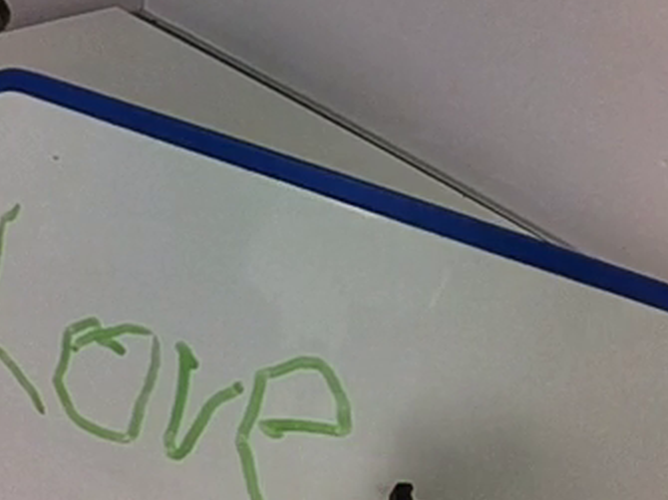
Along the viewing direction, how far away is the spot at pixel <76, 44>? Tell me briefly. The spot at pixel <76, 44> sits about 0.653 m away.
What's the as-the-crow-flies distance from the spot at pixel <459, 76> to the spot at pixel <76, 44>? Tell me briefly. Roughly 0.389 m in a straight line.
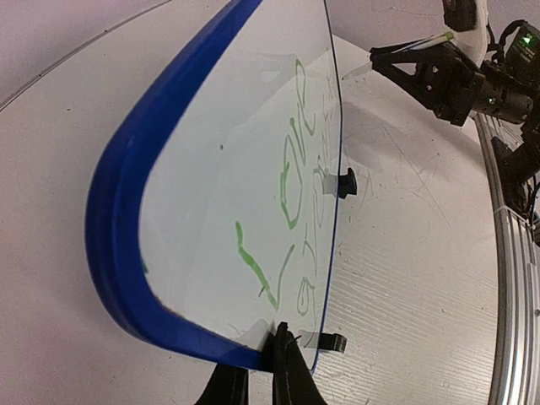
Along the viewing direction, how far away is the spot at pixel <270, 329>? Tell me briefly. The spot at pixel <270, 329> sits about 0.083 m away.
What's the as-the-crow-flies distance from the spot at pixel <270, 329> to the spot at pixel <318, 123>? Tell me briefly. Roughly 0.116 m in a straight line.
